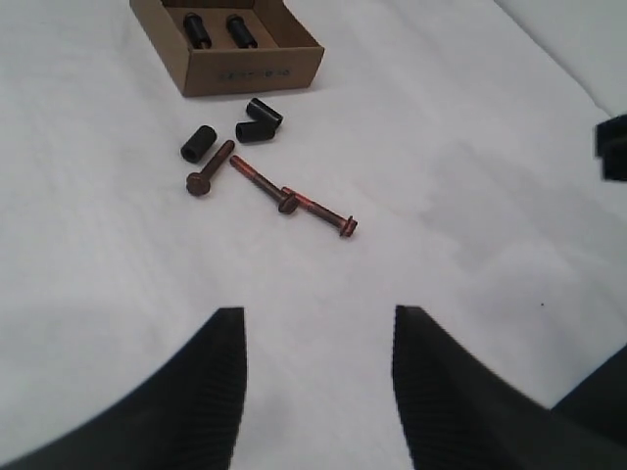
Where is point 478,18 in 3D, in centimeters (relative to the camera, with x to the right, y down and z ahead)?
(28.9, -34.5, 85.9)

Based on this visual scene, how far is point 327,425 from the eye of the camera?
33.0 centimetres

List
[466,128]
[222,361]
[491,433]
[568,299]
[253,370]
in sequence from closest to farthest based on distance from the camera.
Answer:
1. [491,433]
2. [222,361]
3. [253,370]
4. [568,299]
5. [466,128]

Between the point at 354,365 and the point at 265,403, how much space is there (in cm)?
7.5

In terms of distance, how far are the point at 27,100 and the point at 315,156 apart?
0.251 meters

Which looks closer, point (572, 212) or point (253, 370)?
point (253, 370)

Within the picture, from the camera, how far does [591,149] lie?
0.705 meters

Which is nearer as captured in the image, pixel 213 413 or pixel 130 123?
pixel 213 413

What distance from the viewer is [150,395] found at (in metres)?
0.077

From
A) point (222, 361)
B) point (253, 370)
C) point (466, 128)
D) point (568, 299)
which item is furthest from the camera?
point (466, 128)

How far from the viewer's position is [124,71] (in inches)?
17.60

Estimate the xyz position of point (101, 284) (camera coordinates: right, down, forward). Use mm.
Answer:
(-140, 47, 322)

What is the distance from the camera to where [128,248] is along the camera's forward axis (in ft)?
1.130

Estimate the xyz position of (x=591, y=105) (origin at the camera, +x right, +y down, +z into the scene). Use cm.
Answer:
(44.7, -17.6, 78.8)

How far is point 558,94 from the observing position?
2.573ft

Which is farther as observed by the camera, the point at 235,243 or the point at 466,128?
the point at 466,128

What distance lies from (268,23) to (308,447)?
439 millimetres

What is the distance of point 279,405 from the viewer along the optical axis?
0.326 metres

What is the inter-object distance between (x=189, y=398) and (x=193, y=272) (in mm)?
285

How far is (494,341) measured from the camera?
419 mm

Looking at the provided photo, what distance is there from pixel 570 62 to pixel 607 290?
1.412 feet

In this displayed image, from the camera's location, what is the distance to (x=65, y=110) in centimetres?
39.5

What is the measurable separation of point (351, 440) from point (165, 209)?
21.5 centimetres
